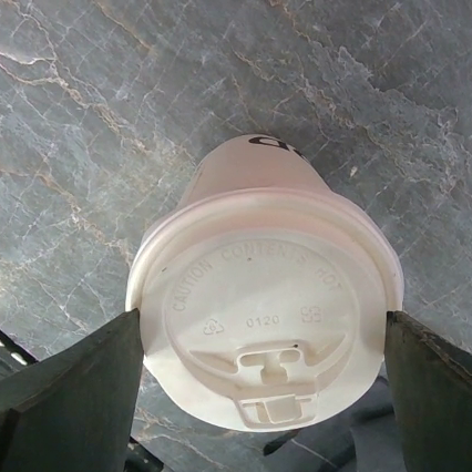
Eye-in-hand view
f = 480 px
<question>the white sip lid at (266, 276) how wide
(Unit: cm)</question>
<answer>Width-wise, the white sip lid at (266, 276) comes in at 8.5 cm.</answer>
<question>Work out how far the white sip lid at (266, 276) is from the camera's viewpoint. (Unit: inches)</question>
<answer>From the lens, the white sip lid at (266, 276) is about 5.4 in away.</answer>
